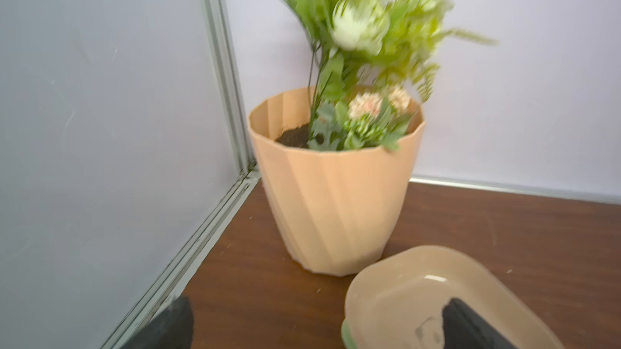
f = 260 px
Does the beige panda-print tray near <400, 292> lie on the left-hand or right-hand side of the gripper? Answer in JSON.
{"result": "right"}
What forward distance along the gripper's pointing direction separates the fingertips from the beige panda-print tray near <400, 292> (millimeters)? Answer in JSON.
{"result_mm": 109}
